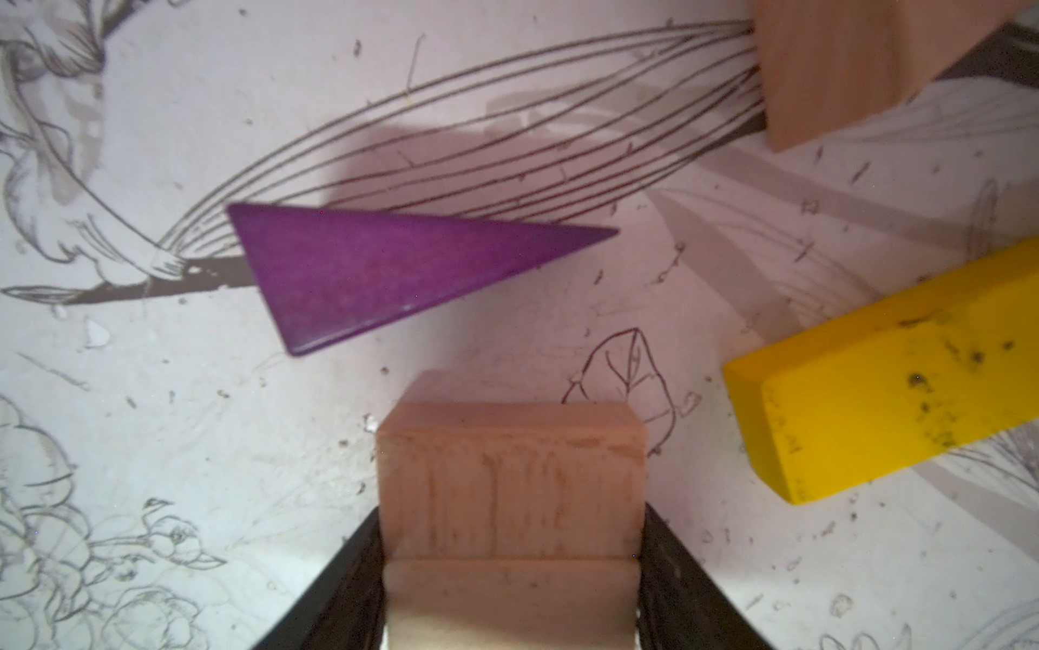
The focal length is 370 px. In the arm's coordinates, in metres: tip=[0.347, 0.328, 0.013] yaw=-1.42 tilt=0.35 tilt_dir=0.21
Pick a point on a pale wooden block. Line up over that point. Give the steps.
Pale wooden block: at (509, 478)
Where the gripper would land: (513, 527)
Offset right in the picture ≈ -0.001 m
Offset up in the picture ≈ 0.020 m
Picture right, in the arm's axes = (cos(yaw), sin(yaw)) = (cos(-1.42), sin(-1.42)) = (0.150, -0.989)
Picture up, in the arm's axes = (-sin(yaw), cos(yaw)) = (0.989, 0.150)
Move = offset right × picture right + offset up × picture up = -0.001 × (0.150, -0.989) + 0.020 × (0.989, 0.150) = (0.020, 0.004) m
Goal = tip + move = (0.347, 0.328) + (0.020, 0.004) = (0.367, 0.332) m
Distance to move = √(0.020² + 0.004²) = 0.02040 m
Lined up before the move (within 0.02 m)? 0.02040 ≥ 0.02, so no
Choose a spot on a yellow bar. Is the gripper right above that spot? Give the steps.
Yellow bar: at (888, 371)
Where the gripper would land: (513, 527)
Offset right in the picture ≈ 0.078 m
Offset up in the picture ≈ 0.043 m
Picture right, in the arm's axes = (cos(yaw), sin(yaw)) = (cos(-1.42), sin(-1.42)) = (0.150, -0.989)
Picture up, in the arm's axes = (-sin(yaw), cos(yaw)) = (0.989, 0.150)
Move = offset right × picture right + offset up × picture up = 0.078 × (0.150, -0.989) + 0.043 × (0.989, 0.150) = (0.054, -0.071) m
Goal = tip + move = (0.347, 0.328) + (0.054, -0.071) = (0.401, 0.257) m
Distance to move = √(0.054² + (-0.071)²) = 0.089 m
Lined up (within 0.02 m)? 0.089 ≥ 0.02, so no
